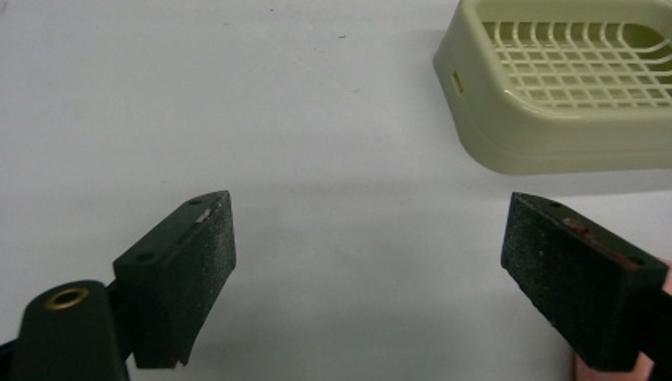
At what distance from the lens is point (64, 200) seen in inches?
4.93

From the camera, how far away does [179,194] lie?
0.131 meters

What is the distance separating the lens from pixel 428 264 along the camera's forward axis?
12.5 cm

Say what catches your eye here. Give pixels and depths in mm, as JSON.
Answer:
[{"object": "slotted soap dish", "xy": [571, 78], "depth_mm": 160}]

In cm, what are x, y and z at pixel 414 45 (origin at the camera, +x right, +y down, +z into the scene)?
(4.3, -8.0, 18.8)

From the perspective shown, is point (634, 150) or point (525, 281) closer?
point (525, 281)

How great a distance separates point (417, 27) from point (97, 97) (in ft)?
0.546

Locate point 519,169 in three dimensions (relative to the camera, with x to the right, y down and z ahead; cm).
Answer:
(7.7, -0.9, 14.4)

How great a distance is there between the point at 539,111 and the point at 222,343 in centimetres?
13.4

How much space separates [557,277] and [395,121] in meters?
0.101

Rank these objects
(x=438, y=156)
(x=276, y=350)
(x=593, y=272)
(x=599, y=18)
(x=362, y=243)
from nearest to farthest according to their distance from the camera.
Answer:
(x=593, y=272)
(x=276, y=350)
(x=362, y=243)
(x=438, y=156)
(x=599, y=18)

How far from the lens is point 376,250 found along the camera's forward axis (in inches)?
4.97

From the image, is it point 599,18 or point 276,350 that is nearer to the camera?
point 276,350

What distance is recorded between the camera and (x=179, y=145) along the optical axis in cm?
14.2

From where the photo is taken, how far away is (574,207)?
0.143 m

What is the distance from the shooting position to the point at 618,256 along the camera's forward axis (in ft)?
0.202

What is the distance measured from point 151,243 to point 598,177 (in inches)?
6.91

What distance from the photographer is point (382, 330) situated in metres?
0.112
